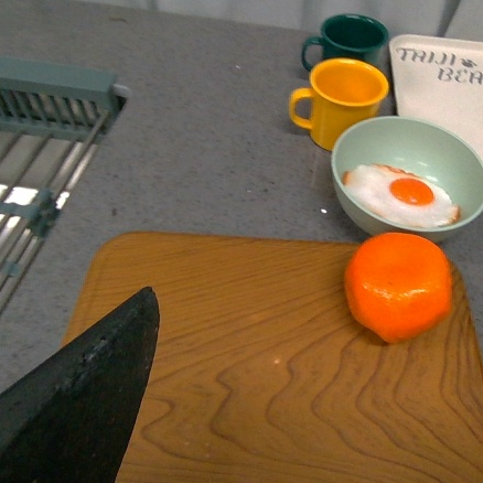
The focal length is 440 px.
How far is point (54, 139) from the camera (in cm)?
54.0
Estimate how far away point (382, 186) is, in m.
0.398
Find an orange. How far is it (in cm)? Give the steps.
Location: (398, 272)
Opposite edges: (388, 233), (409, 337)
Apparent size = √((409 - 388)² + (337 - 233)²) = 106 px
True size ≈ 7.3 cm
Distance from the camera = focal length × true size / apparent size = 440 × 7.3 / 106 = 30.3 cm
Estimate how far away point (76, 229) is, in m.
0.377
